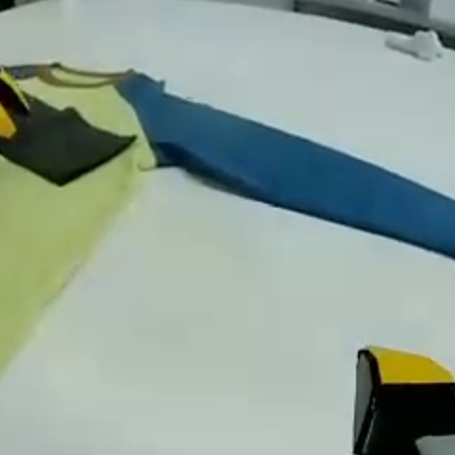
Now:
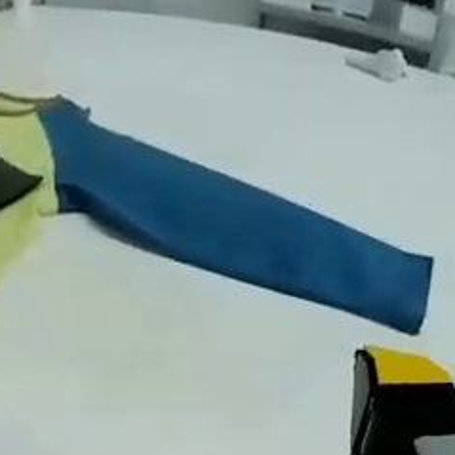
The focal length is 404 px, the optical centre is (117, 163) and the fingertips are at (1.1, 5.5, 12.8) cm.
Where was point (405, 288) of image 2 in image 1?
out of view
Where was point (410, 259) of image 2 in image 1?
out of view
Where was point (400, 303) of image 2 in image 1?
out of view
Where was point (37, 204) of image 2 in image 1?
[135, 160]
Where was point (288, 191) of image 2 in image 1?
[353, 150]
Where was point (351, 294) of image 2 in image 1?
[419, 233]
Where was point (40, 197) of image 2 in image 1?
[137, 154]
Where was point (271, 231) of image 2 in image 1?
[347, 183]
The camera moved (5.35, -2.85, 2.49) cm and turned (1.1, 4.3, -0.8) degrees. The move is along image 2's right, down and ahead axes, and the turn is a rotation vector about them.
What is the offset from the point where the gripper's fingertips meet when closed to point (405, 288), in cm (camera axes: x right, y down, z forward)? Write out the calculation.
Same point in image 1: out of view, so can't triangulate
Depth ≈ 23.0 cm
Right of the camera ≈ 21.1 cm
Down from the camera ≈ 9.2 cm
Offset = (right, down, depth) − fingertips = (21.1, 9.2, 23.0) − (1.1, 5.5, 12.8) = (20.0, 3.7, 10.2) cm
If I closed now, would that point be between the fingertips? no
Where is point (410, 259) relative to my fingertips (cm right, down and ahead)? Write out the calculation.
Same point in image 1: out of view, so can't triangulate
Depth ≈ 25.5 cm
Right of the camera ≈ 23.5 cm
Down from the camera ≈ 7.7 cm
Offset = (right, down, depth) − fingertips = (23.5, 7.7, 25.5) − (1.1, 5.5, 12.8) = (22.4, 2.2, 12.7) cm
If I closed now, would that point be between the fingertips? no
